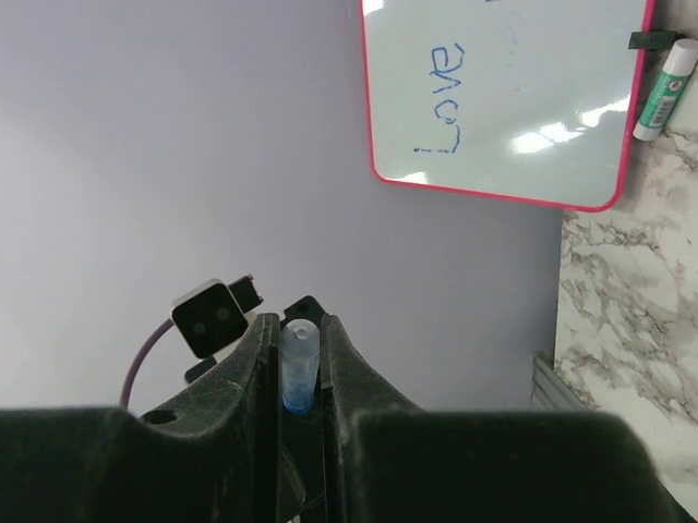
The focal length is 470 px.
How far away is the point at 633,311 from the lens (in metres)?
0.49

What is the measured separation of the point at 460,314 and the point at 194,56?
51.5 cm

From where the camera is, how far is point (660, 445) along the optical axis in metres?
0.46

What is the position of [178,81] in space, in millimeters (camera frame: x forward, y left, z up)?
(614, 227, 240)

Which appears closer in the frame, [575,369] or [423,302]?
[575,369]

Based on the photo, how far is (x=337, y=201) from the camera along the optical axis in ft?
2.17

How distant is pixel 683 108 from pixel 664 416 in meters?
0.28

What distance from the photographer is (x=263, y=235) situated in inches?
26.52

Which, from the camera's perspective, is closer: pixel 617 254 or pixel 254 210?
pixel 617 254

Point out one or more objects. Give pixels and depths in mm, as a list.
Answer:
- pink-framed whiteboard (509,98): 495 mm

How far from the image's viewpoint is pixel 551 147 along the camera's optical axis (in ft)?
1.60

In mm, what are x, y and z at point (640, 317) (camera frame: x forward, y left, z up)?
(479, -286, -55)

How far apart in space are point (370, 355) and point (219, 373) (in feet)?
2.12

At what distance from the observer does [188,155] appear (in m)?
0.64

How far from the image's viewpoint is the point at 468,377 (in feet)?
2.43

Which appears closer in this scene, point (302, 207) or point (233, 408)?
point (233, 408)

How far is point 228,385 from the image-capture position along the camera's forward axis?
0.288 feet

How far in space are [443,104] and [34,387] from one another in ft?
2.48
